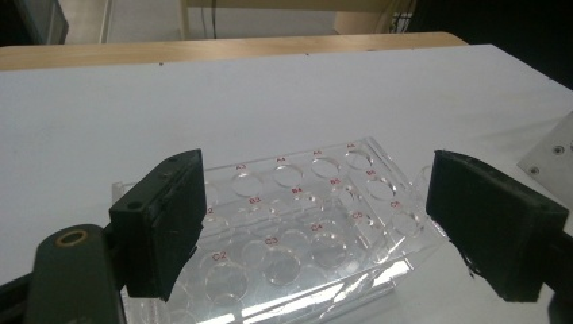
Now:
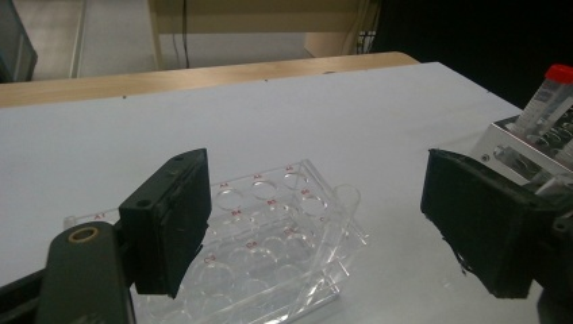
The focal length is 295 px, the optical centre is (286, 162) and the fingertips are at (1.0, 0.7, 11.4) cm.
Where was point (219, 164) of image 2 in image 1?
[260, 139]
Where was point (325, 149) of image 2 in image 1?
[372, 129]
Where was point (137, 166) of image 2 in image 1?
[174, 135]
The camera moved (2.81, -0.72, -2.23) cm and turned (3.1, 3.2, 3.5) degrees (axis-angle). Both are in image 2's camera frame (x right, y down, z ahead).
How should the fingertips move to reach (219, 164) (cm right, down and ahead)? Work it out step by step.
Same point in image 1: (260, 139)
Lens distortion: small
Without the rotation = (260, 139) rotated by (-3.1, -3.2, -3.5) degrees = (243, 157)
Shift in x = 243 - 219 = 24 px
Pixels from centre = 243 - 286 = -43 px
Depth = (focal length * move right - pixels from centre * move ahead) / shift = (295 * 2.81 - (-43) * (-2.23)) / 24 = (828.95 - 95.89) / 24 = 733.06 / 24 = 30.5 cm
Right of the camera = (x - centre x) * depth / focal length = (219 - 286) * 30.5 / 295 = -6.9 cm
Down from the camera = (y - centre y) * depth / focal length = (164 - 162) * 30.5 / 295 = 0.2 cm
From the fingertips = (right, down, depth) - fingertips = (-6.9, 0.2, 30.5) - (1.0, 0.7, 11.4) = (-7.9, -0.5, 19.1) cm
Is that point where the fingertips would close? no
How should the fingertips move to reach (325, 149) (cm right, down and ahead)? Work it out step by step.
Same point in image 1: (372, 129)
Lens distortion: small
Without the rotation = (372, 129) rotated by (-3.1, -3.2, -3.5) degrees = (352, 141)
Shift in x = 352 - 325 = 27 px
Pixels from centre = 352 - 286 = 66 px
Depth = (focal length * move right - pixels from centre * move ahead) / shift = (295 * 2.81 - 66 * (-2.23)) / 27 = (828.95 - (-147.18)) / 27 = 976.13 / 27 = 36.2 cm
Right of the camera = (x - centre x) * depth / focal length = (325 - 286) * 36.2 / 295 = 4.8 cm
Down from the camera = (y - centre y) * depth / focal length = (149 - 162) * 36.2 / 295 = -1.6 cm
From the fingertips = (right, down, depth) - fingertips = (4.8, -1.6, 36.2) - (1.0, 0.7, 11.4) = (3.8, -2.3, 24.8) cm
Is that point where the fingertips would close? no
